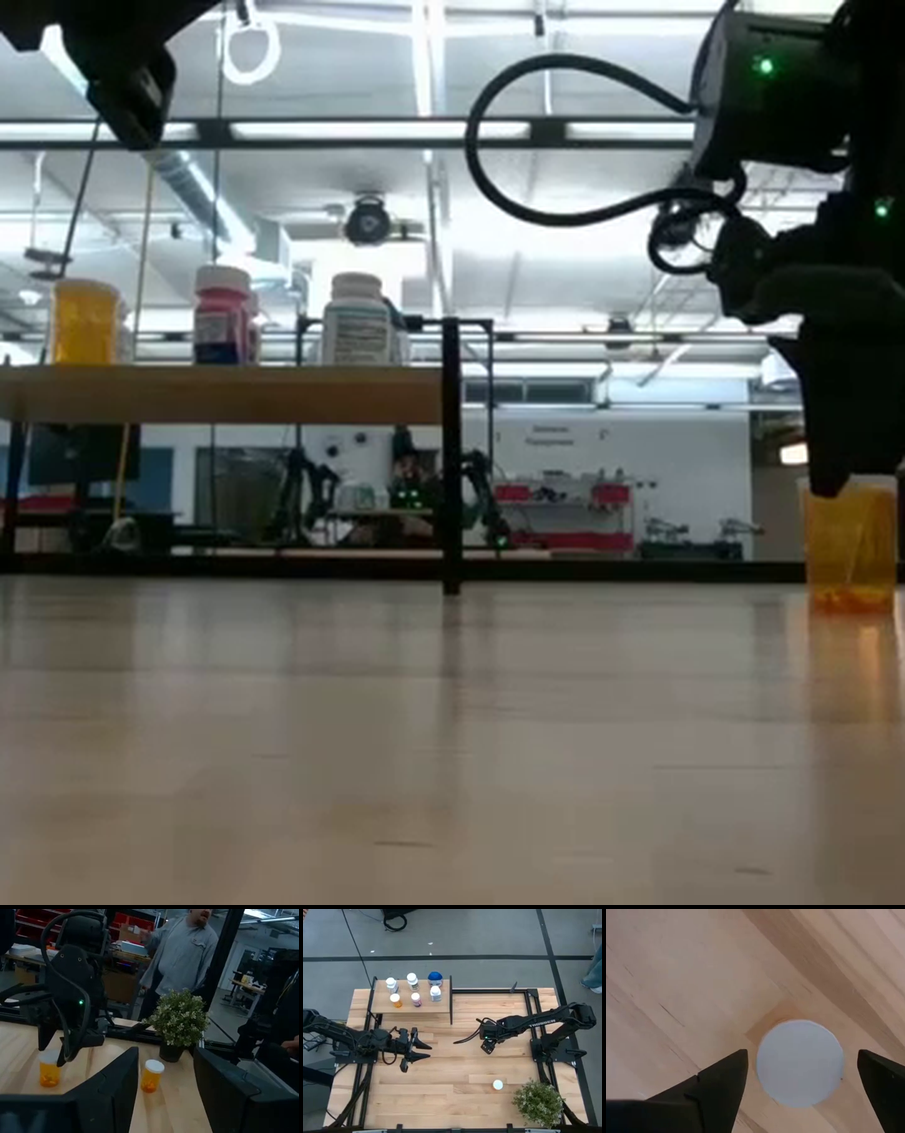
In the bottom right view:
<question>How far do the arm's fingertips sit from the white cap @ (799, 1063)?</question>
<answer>1.0 centimetres</answer>
